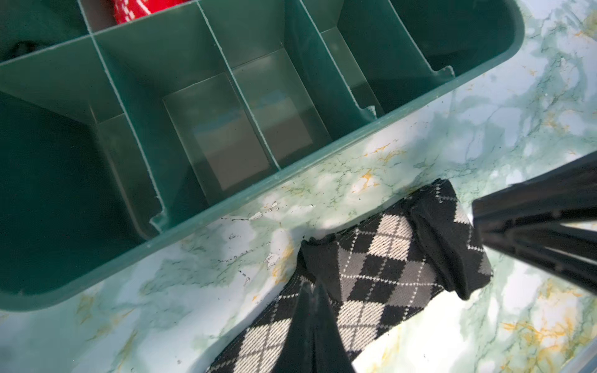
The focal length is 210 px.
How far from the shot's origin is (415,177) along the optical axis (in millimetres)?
199

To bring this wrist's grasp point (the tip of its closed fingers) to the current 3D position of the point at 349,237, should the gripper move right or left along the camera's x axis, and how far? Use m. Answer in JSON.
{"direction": "right", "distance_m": 0.032}

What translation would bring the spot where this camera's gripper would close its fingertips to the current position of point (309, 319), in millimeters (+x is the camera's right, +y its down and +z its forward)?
(0, -5, -25)

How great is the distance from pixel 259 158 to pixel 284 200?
4.1 cm

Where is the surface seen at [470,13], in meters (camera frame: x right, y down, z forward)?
(0.119, -0.111, 0.154)

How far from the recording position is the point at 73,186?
13.1cm

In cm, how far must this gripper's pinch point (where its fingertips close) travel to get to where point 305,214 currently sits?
8.8

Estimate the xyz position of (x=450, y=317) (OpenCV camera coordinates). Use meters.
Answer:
(0.121, 0.118, 0.181)

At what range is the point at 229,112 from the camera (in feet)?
0.614

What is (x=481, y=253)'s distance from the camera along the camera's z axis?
0.553 feet

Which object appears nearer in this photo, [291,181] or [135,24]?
[135,24]

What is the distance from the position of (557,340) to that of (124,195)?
39.0 centimetres

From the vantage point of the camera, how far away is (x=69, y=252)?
110mm

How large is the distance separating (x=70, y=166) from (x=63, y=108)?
4.1 cm

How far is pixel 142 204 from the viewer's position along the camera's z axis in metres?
0.165

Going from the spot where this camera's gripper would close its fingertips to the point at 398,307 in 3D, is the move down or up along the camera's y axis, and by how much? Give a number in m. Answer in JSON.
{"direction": "down", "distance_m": 0.049}

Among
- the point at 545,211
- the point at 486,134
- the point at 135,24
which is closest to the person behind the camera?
the point at 545,211

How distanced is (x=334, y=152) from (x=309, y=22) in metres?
0.089

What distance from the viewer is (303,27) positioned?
146 millimetres

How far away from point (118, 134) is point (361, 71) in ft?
0.728

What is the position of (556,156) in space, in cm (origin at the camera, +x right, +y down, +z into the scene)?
(26.3, -1.6, 22.2)

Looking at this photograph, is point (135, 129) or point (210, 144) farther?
point (210, 144)

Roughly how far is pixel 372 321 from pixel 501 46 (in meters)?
0.205

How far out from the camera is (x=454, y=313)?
182 mm

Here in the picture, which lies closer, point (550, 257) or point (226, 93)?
point (550, 257)

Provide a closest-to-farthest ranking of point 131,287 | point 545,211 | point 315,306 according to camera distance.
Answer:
point 315,306 < point 545,211 < point 131,287

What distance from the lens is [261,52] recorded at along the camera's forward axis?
194 millimetres
